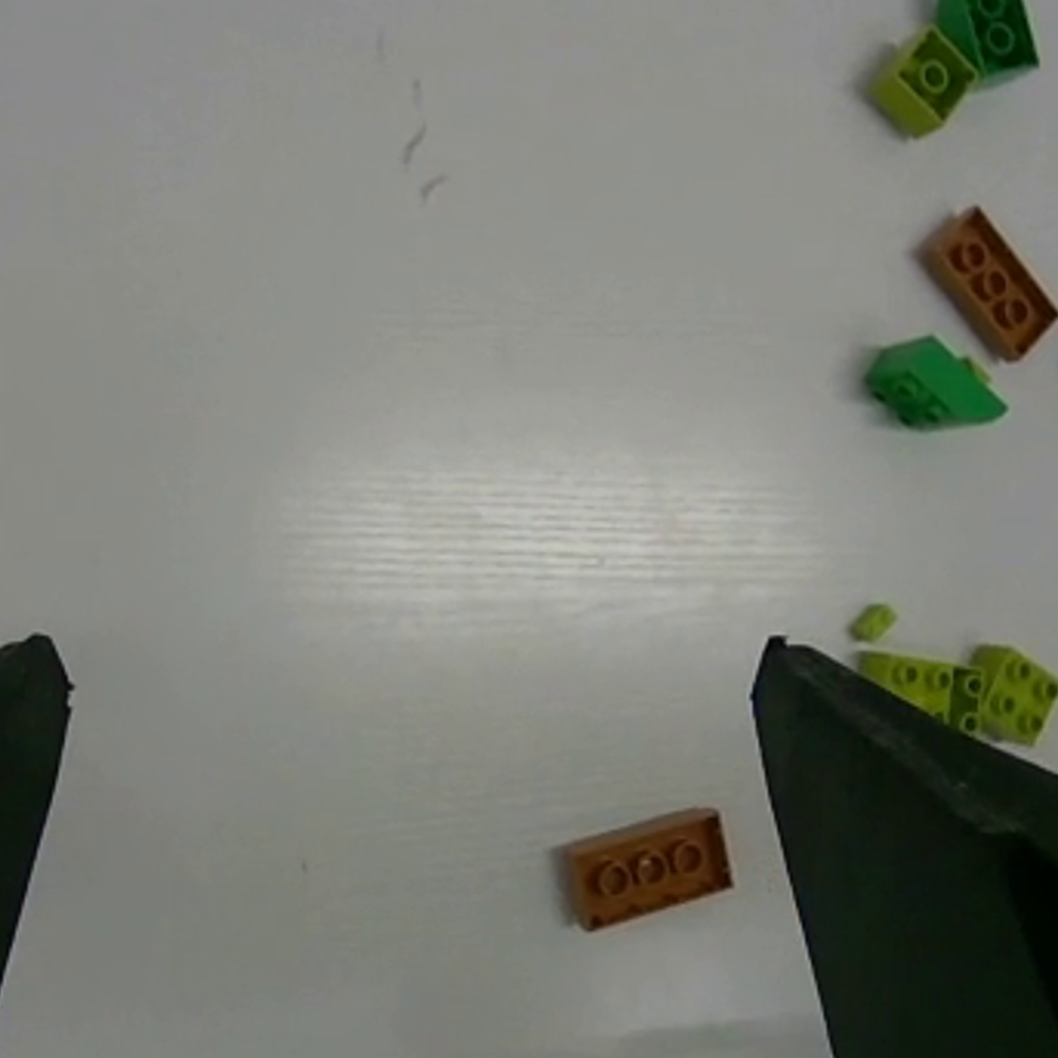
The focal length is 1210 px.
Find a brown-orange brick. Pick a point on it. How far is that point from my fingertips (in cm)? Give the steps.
Where the fingertips would meet: at (403, 667), depth ~ 14.9 cm
Brown-orange brick: at (649, 868), depth ~ 47.1 cm
Forward = object depth - fingertip depth = 47.1 - 14.9 = 32.2 cm
Right of the fingertips ~ 8.1 cm
Down from the fingertips ~ 11.9 cm
Distance = sqrt(forward**2 + right**2 + down**2) = sqrt(32.2**2 + 8.1**2 + 11.9**2) = 35.3 cm
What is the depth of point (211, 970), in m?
0.430
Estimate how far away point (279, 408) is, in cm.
44.6
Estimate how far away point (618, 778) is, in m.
0.477
